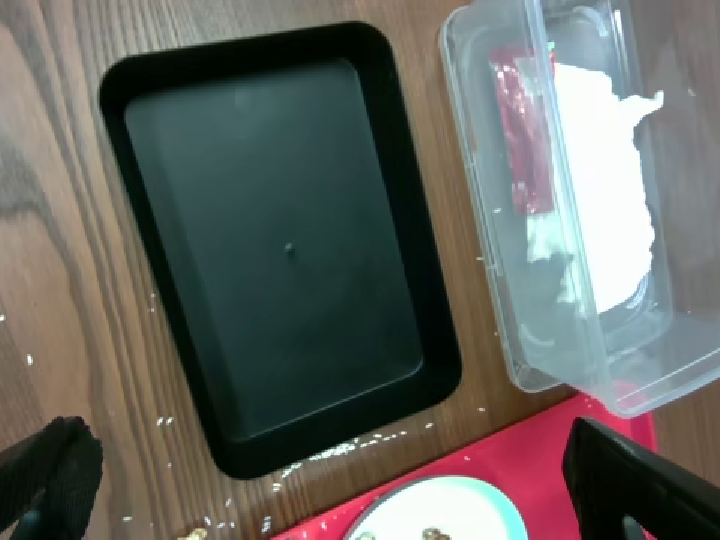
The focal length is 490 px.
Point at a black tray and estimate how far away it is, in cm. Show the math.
Location: (257, 125)
Edges: (234, 43), (355, 436)
Size in pixels = √((355 - 234)² + (436 - 43)²) = 411 px
Physical size ≈ 28.6 cm
Distance from the camera = focal length × physical size / size in pixels = 490 × 28.6 / 411 = 34.1 cm
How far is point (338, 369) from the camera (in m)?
0.374
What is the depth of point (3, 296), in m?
0.300
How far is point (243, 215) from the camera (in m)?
0.343
